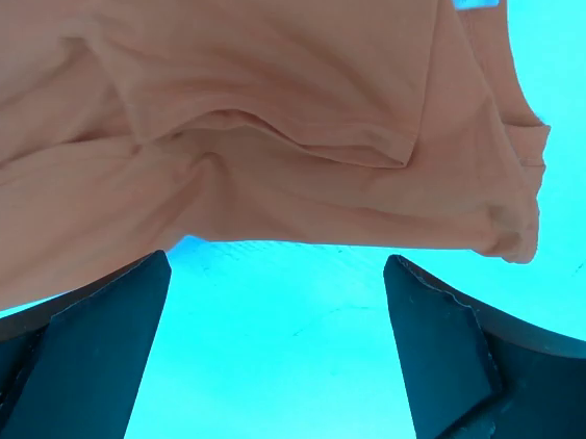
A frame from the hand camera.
<question>Using depth, how far is the spot at 332,239 from the spot at 142,320? [cm] No need to be exact. Leave out the unit.</question>
<answer>14</answer>
<question>Using depth, how far is the spot at 1,352 from the spot at 504,272? [cm] No need to be exact. Leave out the unit.</question>
<answer>26</answer>
<question>Using depth, how far is the spot at 364,427 from the spot at 198,329? [cm] No need to be exact. Leave out the unit.</question>
<answer>14</answer>
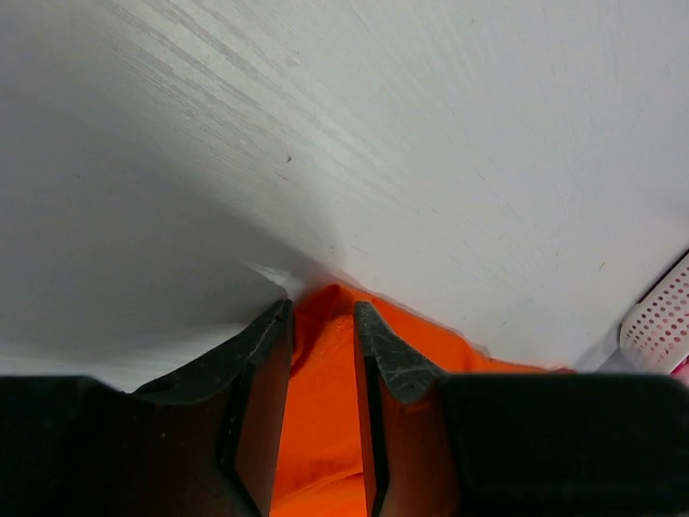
<question>Using depth, how far is the spot at 454,353 from the spot at 599,307? [cm] No need to be exact. Leave out the unit.</question>
<answer>32</answer>
<question>Using depth, how far is the spot at 321,472 from the spot at 295,38? [cm] No need to be exact. Leave out the unit.</question>
<answer>22</answer>
<question>Using depth, how far is the spot at 534,233 from the spot at 308,77? [cm] No need to be exact. Leave out the unit.</question>
<answer>19</answer>
